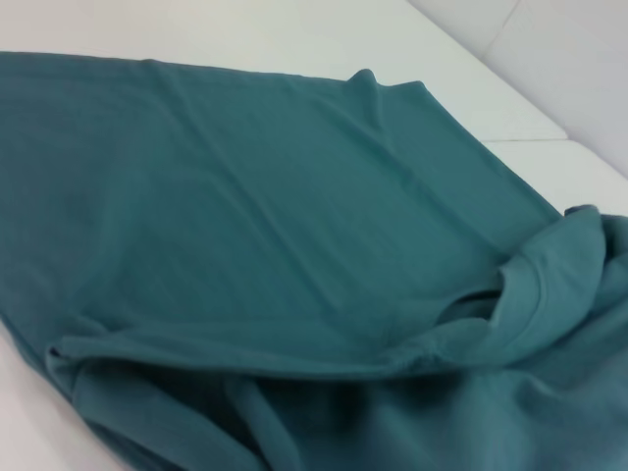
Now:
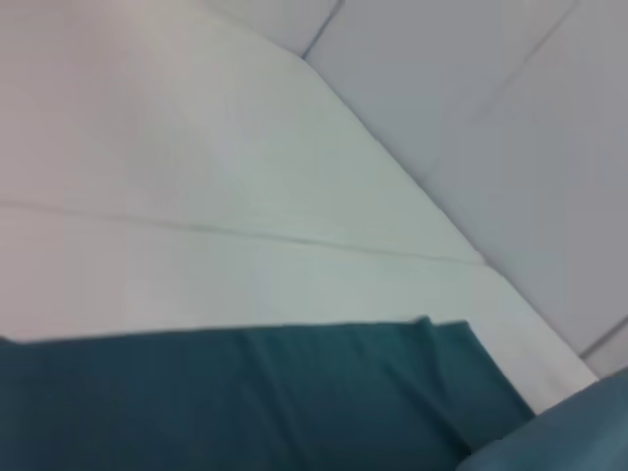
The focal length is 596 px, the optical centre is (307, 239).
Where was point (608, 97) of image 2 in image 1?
out of view
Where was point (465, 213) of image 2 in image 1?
[540, 85]
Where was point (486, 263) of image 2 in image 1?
[572, 139]
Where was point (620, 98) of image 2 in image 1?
out of view
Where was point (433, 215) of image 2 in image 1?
[502, 94]
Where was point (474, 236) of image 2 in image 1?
[554, 110]
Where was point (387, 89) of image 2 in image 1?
out of view
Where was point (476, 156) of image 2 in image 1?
[546, 14]
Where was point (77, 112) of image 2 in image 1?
[53, 38]
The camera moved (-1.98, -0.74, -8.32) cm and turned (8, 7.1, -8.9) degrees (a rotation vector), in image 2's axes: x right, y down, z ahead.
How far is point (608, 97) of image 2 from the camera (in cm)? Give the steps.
Match in image 1: out of view, so can't triangulate
Estimated depth ≈ 87.6 cm
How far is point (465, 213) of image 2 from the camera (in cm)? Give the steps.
Match in image 1: (540, 85)
Lens distortion: small
Without the rotation = (540, 85) rotated by (-8, -7.1, 8.9) degrees = (468, 205)
Disparity in y = 205 − 213 = -8 px, too small to triangulate
Estimated depth ≈ 100.4 cm
